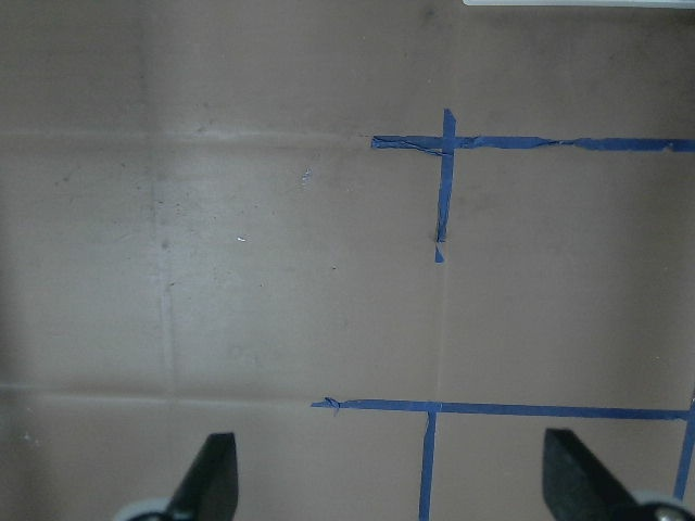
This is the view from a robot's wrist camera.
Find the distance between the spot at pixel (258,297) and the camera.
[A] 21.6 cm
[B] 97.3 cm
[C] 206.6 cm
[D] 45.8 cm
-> [D]
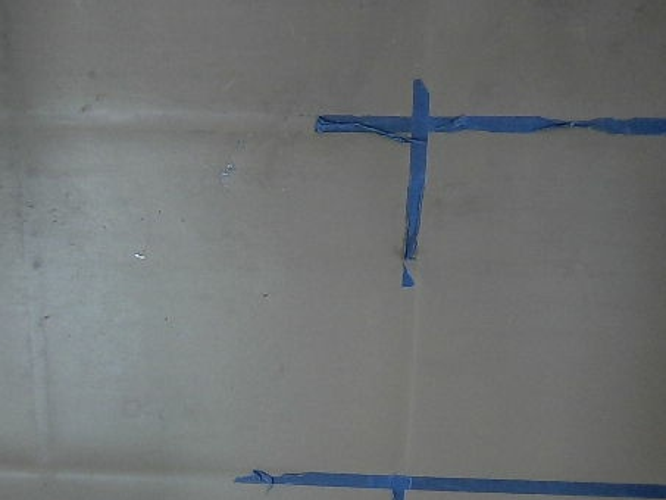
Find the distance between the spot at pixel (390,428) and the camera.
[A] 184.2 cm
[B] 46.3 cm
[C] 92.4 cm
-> [B]
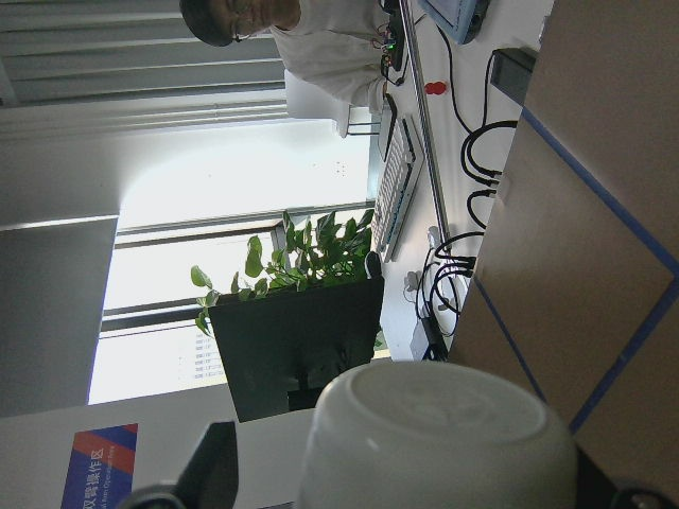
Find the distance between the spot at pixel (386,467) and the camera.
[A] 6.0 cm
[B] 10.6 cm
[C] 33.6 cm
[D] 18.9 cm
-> [B]
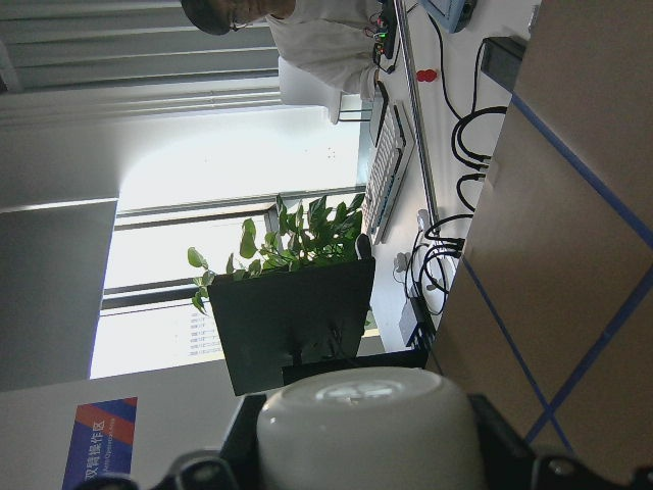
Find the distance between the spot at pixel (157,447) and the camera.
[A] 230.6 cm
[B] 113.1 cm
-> [A]
